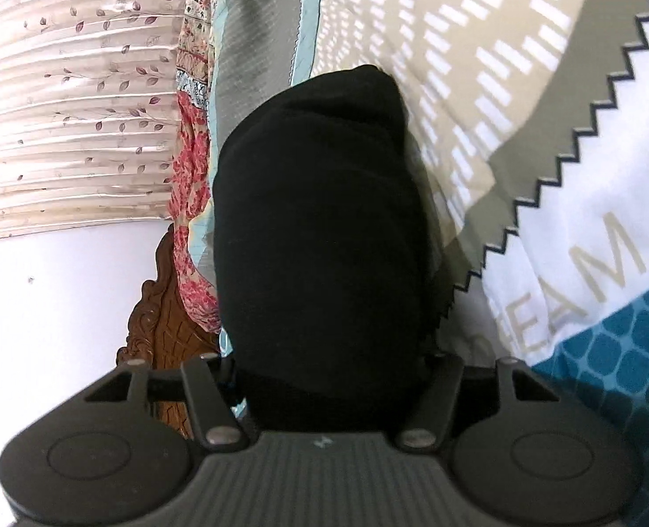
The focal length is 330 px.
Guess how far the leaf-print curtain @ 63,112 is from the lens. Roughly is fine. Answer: Looks like 38 inches.
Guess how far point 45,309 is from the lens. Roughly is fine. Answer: Looks like 44 inches.
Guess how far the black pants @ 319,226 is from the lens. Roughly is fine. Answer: Looks like 4 inches.
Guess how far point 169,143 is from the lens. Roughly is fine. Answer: Looks like 51 inches.
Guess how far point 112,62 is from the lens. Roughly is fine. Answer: Looks like 35 inches.
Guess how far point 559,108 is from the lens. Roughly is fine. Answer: Looks like 3 inches.
